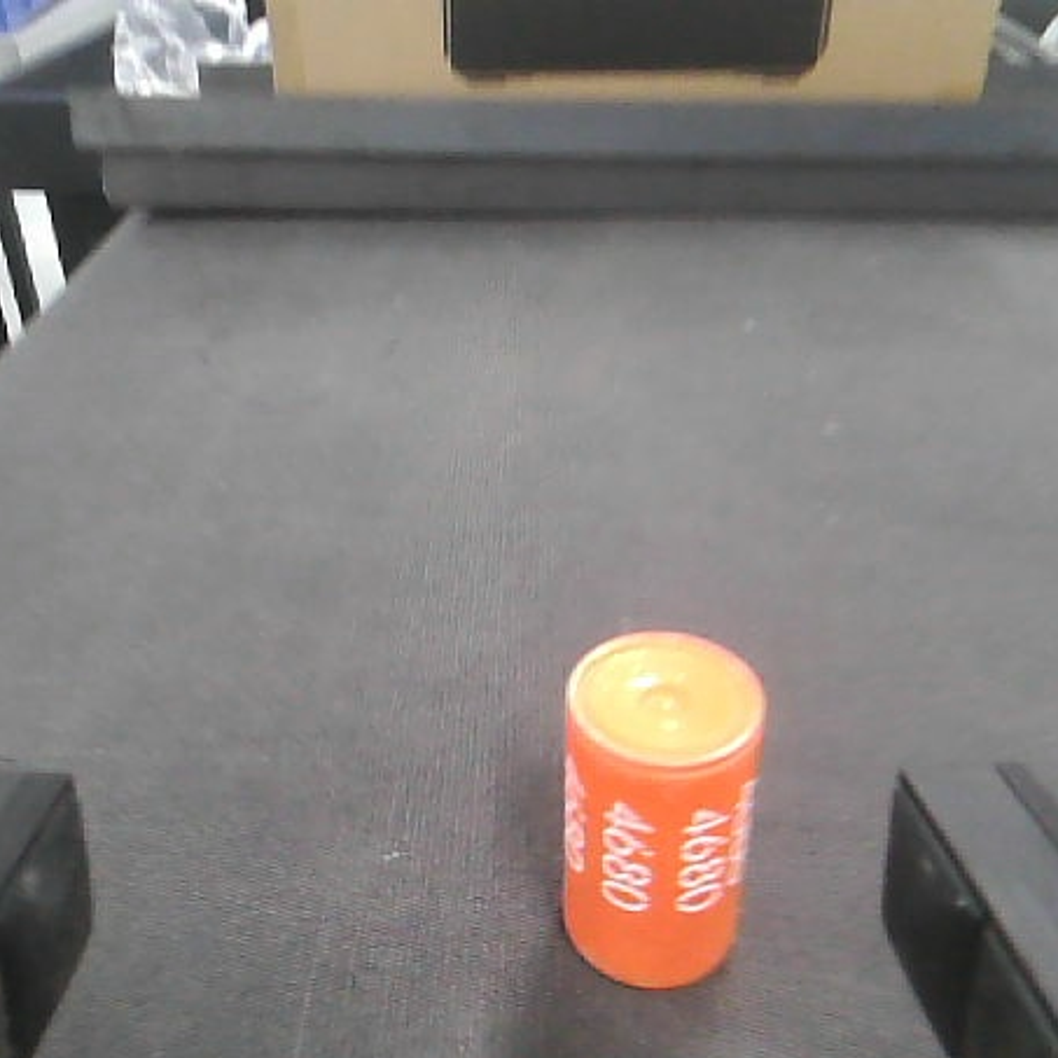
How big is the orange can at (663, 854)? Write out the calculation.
Actual span: about 8.9 cm
Edges: (661, 987), (667, 634)
Span in the image = sqrt((667 - 661)^2 + (987 - 634)^2) = 353 px
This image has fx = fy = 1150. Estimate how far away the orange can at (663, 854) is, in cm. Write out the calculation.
Distance from the camera = focal length * actual span / span in the image = 1150 * 8.9 / 353 = 29.0 cm
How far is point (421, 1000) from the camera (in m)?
0.296
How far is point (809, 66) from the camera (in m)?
0.746
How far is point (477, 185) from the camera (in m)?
0.762
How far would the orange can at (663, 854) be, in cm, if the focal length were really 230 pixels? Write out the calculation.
Distance from the camera = focal length * actual span / span in the image = 230 * 8.9 / 353 = 5.8 cm
